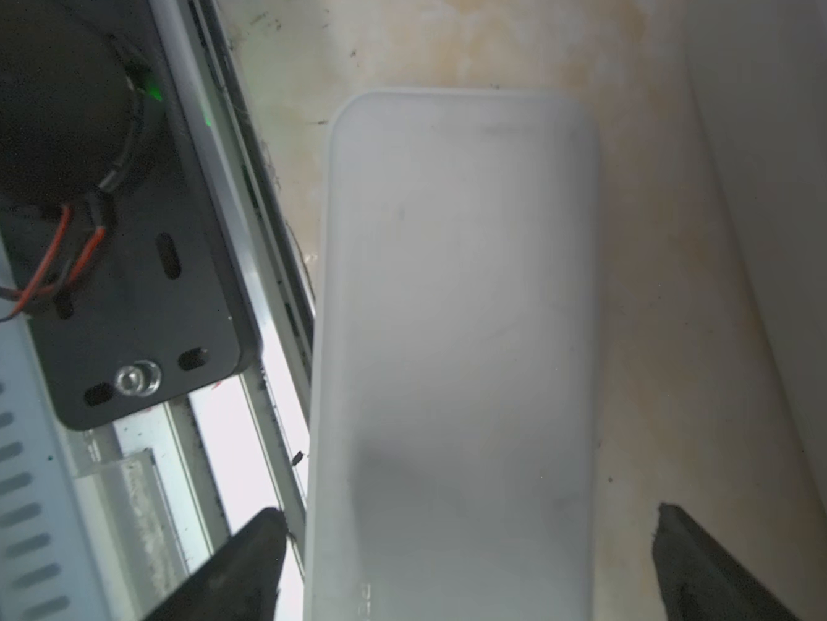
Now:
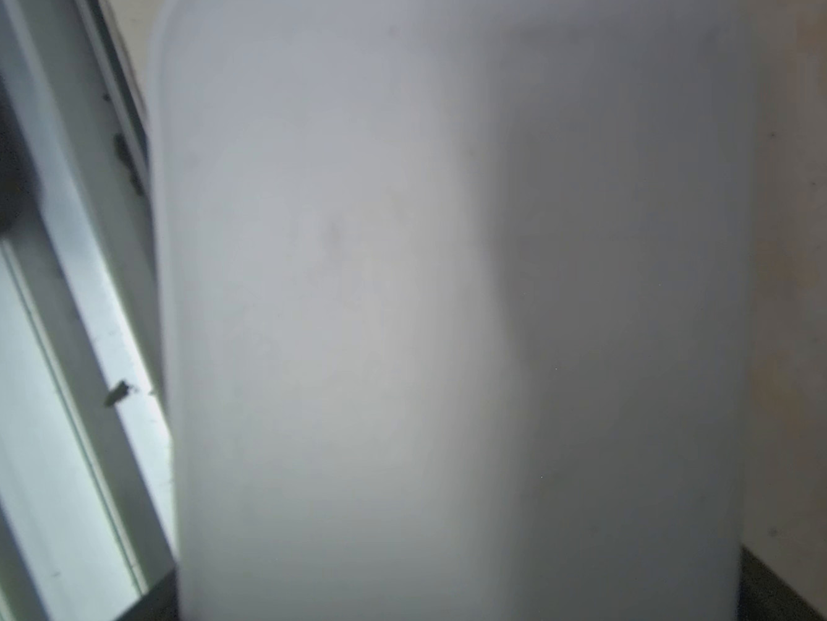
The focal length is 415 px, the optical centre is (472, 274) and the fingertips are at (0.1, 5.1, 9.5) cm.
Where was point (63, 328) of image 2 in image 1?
[265, 416]
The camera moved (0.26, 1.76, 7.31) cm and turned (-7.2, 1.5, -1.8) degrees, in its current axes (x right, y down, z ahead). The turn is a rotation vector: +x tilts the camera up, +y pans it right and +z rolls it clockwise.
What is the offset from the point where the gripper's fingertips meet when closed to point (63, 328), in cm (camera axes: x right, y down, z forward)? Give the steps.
Match in image 1: (265, 416)
Lens distortion: small
Corrected for the turn = (265, 416) rotated by (7.2, -1.5, 1.8) degrees = (255, 355)
Shift in x = 255 - 63 = 192 px
Pixels from centre = 255 - 472 = -217 px
Depth = (focal length * move right - pixels from centre * move ahead) / shift = (415 * 0.26 - (-217) * 7.31) / 192 = (107.9 - (-1586.27)) / 192 = 1694.17 / 192 = 8.8 cm
Right of the camera ≈ -8.8 cm
Down from the camera ≈ 1.0 cm
Offset = (right, down, depth) - fingertips = (-8.8, 1.0, 8.8) - (0.1, 5.1, 9.5) = (-8.9, -4.1, -0.7) cm
If I closed now, would that point be between the fingertips? no
